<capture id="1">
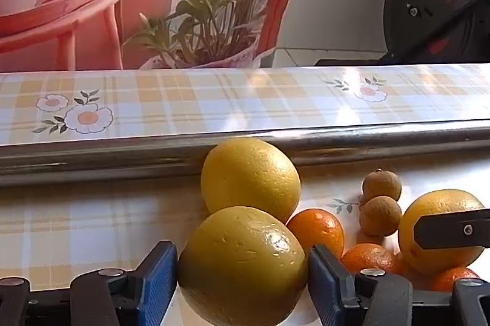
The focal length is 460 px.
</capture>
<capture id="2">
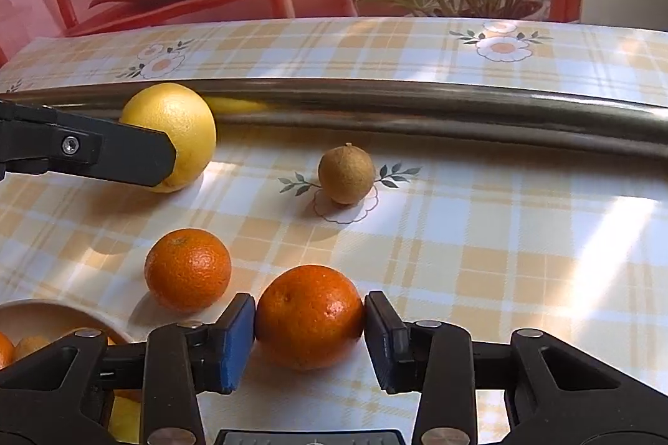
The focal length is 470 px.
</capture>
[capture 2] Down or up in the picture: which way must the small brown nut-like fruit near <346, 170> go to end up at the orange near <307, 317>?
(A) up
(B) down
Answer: B
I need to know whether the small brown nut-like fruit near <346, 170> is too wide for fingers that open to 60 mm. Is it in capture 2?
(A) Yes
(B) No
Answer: B
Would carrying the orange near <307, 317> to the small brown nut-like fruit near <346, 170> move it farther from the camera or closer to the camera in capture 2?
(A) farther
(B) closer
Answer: A
